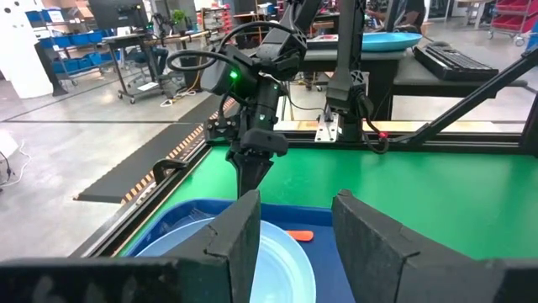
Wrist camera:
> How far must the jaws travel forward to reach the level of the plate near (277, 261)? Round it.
20 centimeters
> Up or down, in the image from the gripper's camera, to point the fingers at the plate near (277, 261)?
Down
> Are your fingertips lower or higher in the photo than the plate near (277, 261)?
Higher
